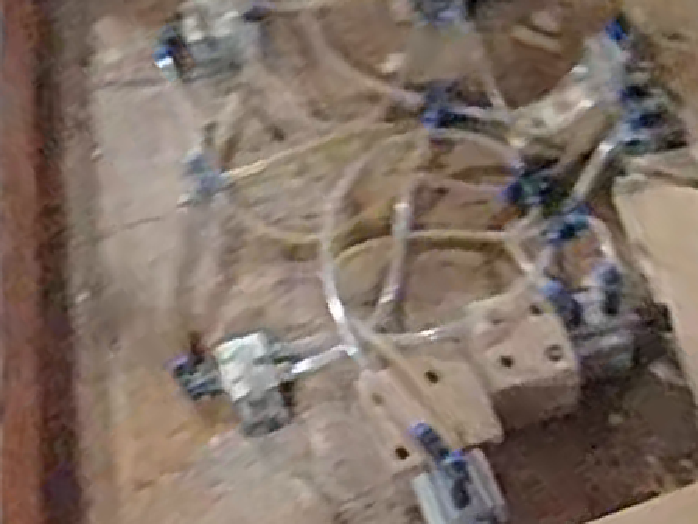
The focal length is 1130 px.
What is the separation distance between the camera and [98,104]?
1.08 meters

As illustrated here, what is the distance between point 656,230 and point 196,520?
1.352 feet

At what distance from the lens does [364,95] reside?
102.7 centimetres

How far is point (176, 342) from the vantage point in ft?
3.00

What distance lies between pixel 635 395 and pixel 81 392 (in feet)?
1.42

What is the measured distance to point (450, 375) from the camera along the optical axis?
791 mm

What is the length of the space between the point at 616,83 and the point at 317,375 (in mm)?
335

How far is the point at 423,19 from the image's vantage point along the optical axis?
1.04m

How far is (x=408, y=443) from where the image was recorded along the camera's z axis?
762 millimetres

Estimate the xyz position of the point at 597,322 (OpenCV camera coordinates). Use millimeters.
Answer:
(181, 44, 806)

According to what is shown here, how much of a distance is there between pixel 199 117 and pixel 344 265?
195 millimetres

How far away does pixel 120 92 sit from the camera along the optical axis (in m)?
1.08

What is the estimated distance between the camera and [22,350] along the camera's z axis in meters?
0.88

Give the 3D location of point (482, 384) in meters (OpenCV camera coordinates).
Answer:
(0.094, 0.086, 0.785)

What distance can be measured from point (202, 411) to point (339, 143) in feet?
0.89

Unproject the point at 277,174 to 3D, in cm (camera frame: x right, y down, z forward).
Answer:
(-5.8, -7.3, 101.4)

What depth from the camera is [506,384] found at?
2.571 ft
